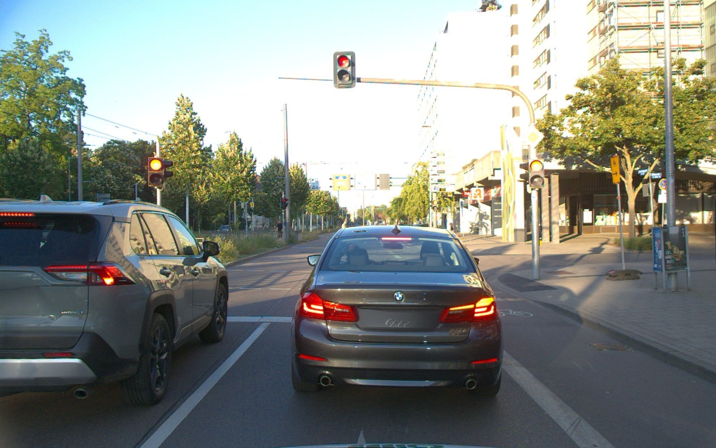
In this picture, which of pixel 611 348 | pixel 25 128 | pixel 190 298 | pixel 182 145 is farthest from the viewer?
pixel 25 128

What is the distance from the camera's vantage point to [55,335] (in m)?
4.19

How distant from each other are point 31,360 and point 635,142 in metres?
33.2

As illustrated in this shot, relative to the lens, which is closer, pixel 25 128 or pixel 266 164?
pixel 266 164

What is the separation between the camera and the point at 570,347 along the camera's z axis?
7642mm

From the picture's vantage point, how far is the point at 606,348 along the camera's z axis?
7.64m

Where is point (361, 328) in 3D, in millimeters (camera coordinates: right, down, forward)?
(-17, 768, 4496)

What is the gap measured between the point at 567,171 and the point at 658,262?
2964 centimetres

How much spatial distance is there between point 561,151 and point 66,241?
1310 inches

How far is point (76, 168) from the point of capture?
6956 centimetres

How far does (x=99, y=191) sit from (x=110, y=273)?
241 ft

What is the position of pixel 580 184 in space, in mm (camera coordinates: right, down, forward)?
(17207, -2750, 47888)

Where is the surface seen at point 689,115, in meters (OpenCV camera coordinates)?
(18.90, -5.77, 34.92)

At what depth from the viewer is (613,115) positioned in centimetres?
3396

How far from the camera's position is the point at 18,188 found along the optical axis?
35.3 m

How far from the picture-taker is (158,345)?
5049mm

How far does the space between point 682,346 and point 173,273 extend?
576cm

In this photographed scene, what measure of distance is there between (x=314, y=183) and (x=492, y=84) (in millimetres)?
59574

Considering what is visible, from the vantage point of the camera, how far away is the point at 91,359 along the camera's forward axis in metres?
4.15

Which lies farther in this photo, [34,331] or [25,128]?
[25,128]

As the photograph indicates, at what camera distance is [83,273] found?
4.25 meters

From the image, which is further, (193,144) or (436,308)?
(193,144)

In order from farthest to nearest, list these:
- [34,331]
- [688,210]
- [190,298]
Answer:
[688,210]
[190,298]
[34,331]
